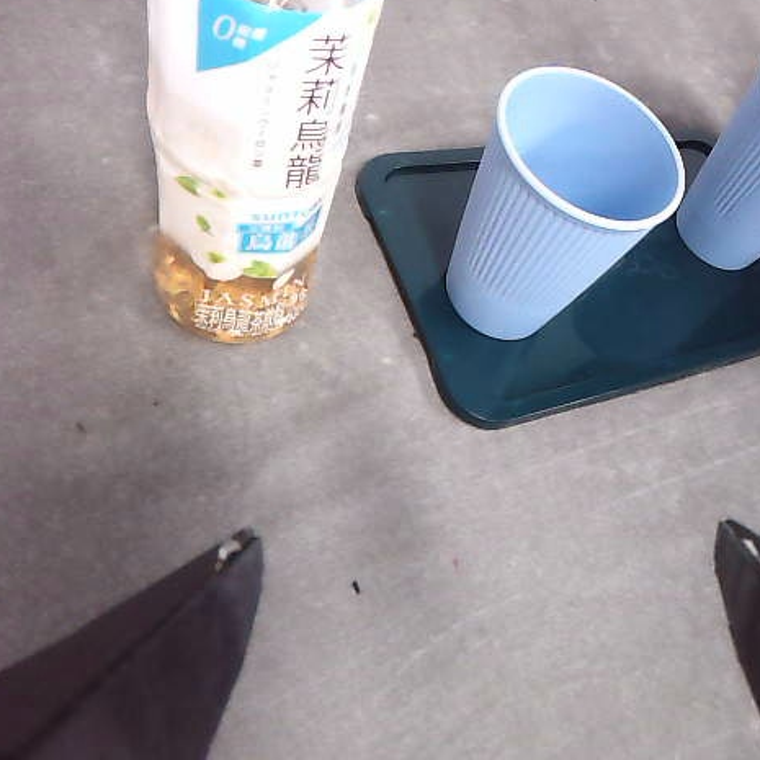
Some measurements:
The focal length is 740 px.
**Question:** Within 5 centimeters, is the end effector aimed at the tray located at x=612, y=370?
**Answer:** no

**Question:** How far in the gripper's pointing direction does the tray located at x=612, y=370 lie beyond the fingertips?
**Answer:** 10.0 inches or so.

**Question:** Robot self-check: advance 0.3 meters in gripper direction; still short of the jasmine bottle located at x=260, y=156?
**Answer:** no

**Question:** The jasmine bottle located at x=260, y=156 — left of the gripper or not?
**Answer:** yes

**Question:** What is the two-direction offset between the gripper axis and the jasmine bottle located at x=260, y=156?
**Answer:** Go 2.8 inches left and 2.1 inches up.

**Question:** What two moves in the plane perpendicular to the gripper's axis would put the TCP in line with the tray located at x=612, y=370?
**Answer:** Move 2.4 inches right and 2.5 inches down.

